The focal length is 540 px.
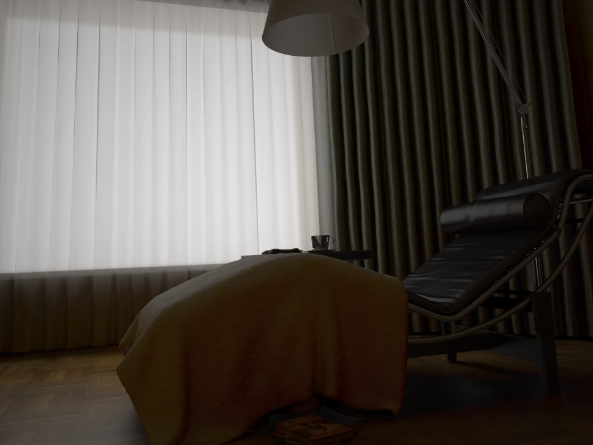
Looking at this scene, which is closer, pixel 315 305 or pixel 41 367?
pixel 315 305

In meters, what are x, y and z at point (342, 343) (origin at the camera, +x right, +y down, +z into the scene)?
(0.14, 0.37, 1.69)

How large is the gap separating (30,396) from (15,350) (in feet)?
3.35

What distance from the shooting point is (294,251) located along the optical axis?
8.94 ft

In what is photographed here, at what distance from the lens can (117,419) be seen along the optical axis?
182cm

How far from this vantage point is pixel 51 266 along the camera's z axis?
314 cm

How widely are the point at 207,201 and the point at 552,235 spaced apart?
2.09 metres

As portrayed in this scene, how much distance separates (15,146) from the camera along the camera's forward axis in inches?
124

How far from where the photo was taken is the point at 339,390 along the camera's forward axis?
1632 mm

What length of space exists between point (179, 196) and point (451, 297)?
2.00 meters

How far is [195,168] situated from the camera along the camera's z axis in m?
3.46

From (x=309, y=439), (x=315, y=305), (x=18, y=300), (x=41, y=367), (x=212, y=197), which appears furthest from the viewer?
(x=212, y=197)

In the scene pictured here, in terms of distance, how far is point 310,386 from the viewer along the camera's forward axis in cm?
161

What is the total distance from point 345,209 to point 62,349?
1.97 m

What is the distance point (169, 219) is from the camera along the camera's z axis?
11.0ft

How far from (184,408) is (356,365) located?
53 centimetres

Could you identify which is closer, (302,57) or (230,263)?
(230,263)

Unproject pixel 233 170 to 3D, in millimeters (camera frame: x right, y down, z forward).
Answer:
(-418, -346, 3553)

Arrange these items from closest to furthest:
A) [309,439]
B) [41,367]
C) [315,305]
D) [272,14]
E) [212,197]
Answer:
[309,439], [315,305], [272,14], [41,367], [212,197]

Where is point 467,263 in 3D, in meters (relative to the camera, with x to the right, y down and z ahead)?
(0.67, 0.16, 2.15)

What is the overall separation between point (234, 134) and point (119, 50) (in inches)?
35.3

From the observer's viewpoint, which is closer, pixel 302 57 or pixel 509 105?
pixel 509 105

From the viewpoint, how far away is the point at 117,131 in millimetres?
3355
